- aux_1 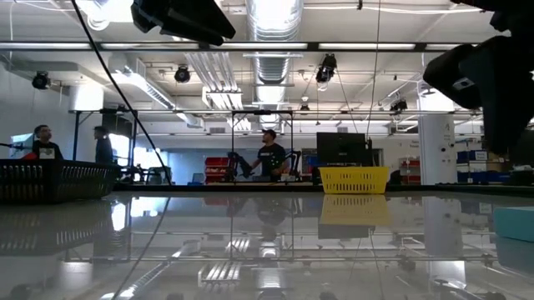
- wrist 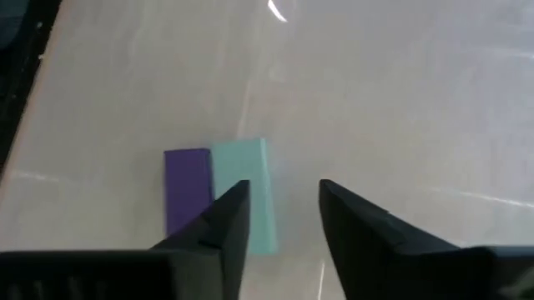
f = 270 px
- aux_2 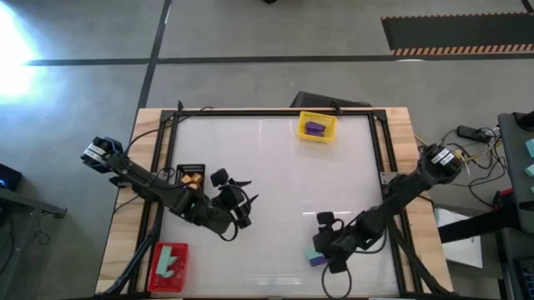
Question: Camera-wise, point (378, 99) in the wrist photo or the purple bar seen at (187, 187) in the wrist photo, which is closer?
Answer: The purple bar seen at (187, 187) in the wrist photo

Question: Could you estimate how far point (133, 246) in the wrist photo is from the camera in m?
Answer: 0.150 meters

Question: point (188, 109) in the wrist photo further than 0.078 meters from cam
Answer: Yes

